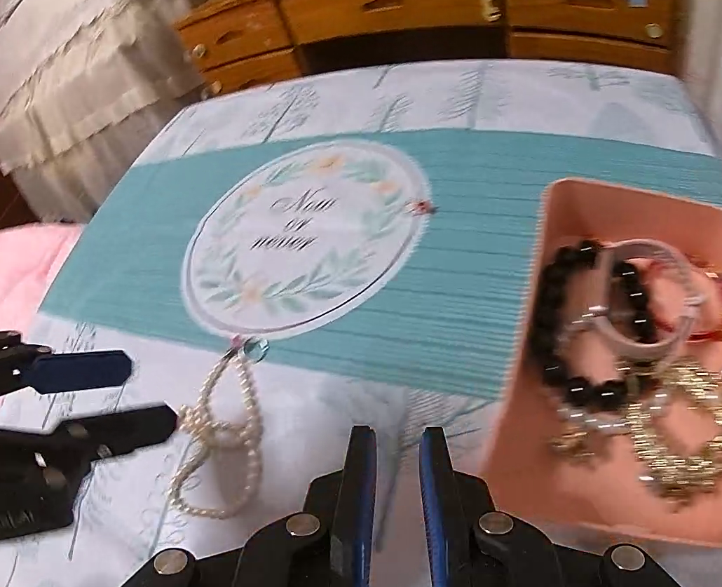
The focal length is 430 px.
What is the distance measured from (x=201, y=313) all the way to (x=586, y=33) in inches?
33.92

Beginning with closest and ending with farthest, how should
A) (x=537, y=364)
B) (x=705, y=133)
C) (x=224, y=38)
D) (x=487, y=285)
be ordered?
(x=537, y=364)
(x=487, y=285)
(x=705, y=133)
(x=224, y=38)

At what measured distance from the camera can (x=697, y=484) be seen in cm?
13.0

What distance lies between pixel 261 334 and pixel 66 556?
0.757ft

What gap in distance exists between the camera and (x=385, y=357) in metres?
0.237

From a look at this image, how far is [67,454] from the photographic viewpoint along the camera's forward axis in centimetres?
11.4

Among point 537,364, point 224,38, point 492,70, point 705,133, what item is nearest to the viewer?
point 537,364

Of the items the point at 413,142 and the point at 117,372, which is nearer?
the point at 117,372

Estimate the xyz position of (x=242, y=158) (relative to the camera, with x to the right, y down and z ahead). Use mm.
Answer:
(-125, -143, 423)

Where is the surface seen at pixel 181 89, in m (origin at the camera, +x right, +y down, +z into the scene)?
(-0.559, -0.637, 1.137)

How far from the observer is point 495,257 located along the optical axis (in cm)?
25.6

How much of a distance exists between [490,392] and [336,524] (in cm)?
14.9

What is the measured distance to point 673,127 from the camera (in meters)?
0.285

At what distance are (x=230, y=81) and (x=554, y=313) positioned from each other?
46.06 inches

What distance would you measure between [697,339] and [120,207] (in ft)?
1.880

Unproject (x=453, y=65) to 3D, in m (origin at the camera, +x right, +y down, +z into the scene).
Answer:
(0.098, -0.259, 0.427)

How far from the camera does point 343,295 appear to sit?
27.2 centimetres

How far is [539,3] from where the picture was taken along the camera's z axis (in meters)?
0.650

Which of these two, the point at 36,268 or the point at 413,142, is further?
the point at 36,268

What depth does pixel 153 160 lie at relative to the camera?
0.512 metres

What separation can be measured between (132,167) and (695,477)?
66.5 cm

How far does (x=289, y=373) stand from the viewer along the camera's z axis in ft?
0.819

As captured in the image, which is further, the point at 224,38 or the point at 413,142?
the point at 224,38
